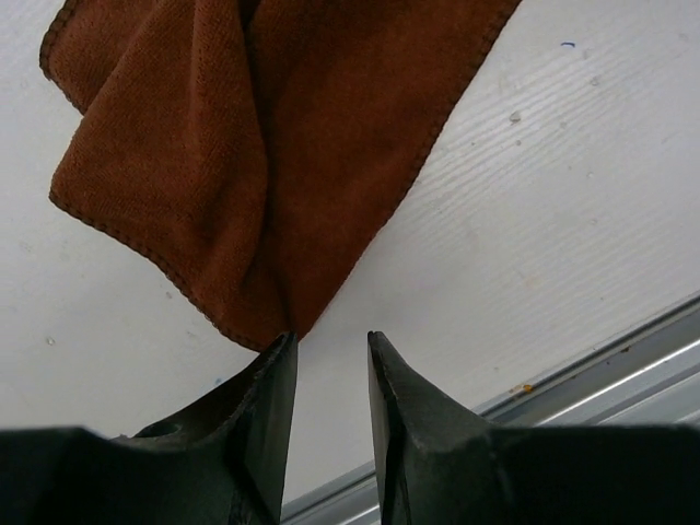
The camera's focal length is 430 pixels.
Find the real distance, not the image one, between the point at (x=469, y=288) and the point at (x=116, y=314).
(1) 269 mm
(2) 164 mm
(3) 440 mm
(4) 721 mm
2
Estimate depth: the point at (x=469, y=288).
(1) 100 mm
(2) 195 mm
(3) 379 mm
2
What's the camera depth reading for the point at (x=326, y=457)?
(1) 228 mm
(2) 456 mm
(3) 57 mm
(4) 114 mm
1
Straight-line distance, the point at (x=561, y=283) to the point at (x=326, y=457)?
(1) 149 mm
(2) 572 mm
(3) 292 mm
(4) 1120 mm
1
Report the depth value at the point at (x=506, y=312).
(1) 93 mm
(2) 199 mm
2
Please report the distance between the lens and the point at (x=561, y=283).
(1) 1788 mm
(2) 407 mm
(3) 194 mm
(4) 853 mm
3
I want the depth gap: how far behind the point at (x=213, y=493) is the point at (x=339, y=184)?
(1) 61 mm
(2) 119 mm
2
How far does the camera sit from the point at (x=116, y=314)?
(1) 197 mm
(2) 49 mm
(3) 98 mm
(4) 24 mm
1
